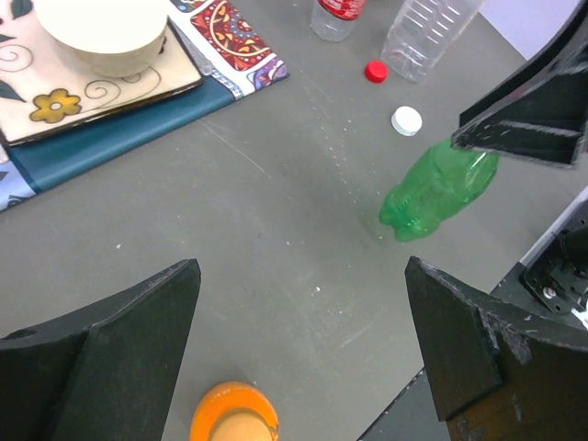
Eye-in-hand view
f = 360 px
<question>After a quarter turn to the left, which edge would the flowered plate at pixel (x=51, y=96) be closer to, the bottom or top?
a. bottom b. top</question>
<answer>a</answer>
<question>Does moving the white cap at pixel (x=407, y=121) to the image centre require increasing its x-coordinate?
a. yes b. no</question>
<answer>b</answer>
<question>To drop the flowered plate at pixel (x=51, y=96) out of the shot soonest, which way should the camera pan, left or right?
a. left b. right</question>
<answer>b</answer>
